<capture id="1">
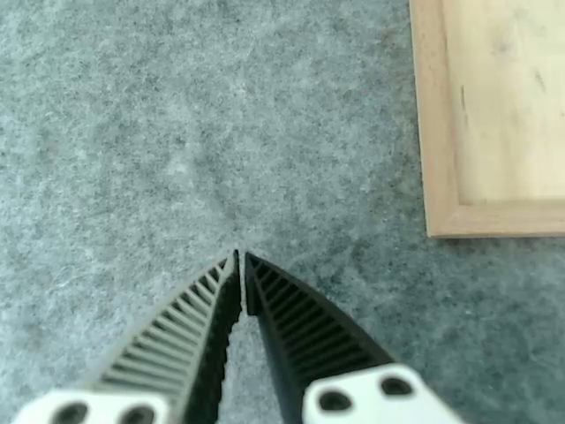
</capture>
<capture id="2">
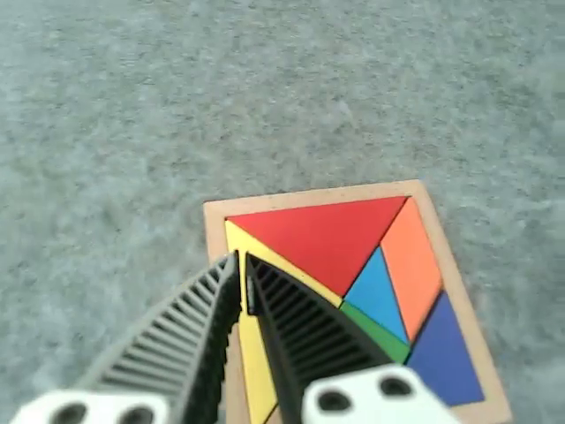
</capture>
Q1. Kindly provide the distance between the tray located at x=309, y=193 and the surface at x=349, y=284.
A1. Roughly 5.2 cm

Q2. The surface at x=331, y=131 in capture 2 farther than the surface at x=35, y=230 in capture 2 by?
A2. Roughly 4.3 cm

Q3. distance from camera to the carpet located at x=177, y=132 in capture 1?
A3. Roughly 16.7 cm

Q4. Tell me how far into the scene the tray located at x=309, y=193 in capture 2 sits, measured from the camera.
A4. Roughly 21.1 cm

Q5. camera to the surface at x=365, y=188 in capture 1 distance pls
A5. Roughly 15.1 cm

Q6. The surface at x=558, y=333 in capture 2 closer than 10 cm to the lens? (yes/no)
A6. No

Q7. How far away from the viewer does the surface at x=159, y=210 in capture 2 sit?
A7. Roughly 21.2 cm

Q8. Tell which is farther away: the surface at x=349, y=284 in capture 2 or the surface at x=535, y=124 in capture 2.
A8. The surface at x=535, y=124 in capture 2

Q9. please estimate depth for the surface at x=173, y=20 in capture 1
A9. Roughly 17.9 cm

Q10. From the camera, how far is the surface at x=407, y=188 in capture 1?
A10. Roughly 14.8 cm

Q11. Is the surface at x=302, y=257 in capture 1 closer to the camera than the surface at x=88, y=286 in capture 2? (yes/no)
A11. Yes

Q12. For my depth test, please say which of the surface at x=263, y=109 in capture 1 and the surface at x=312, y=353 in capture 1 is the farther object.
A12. The surface at x=263, y=109 in capture 1

